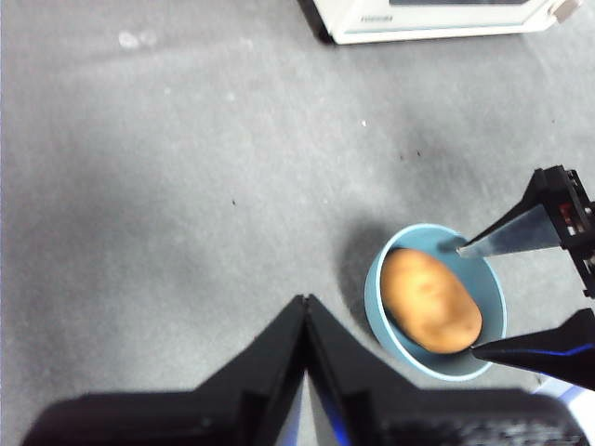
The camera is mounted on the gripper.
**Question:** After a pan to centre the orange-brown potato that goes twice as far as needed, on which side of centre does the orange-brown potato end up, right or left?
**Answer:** left

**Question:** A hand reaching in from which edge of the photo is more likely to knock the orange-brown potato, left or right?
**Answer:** right

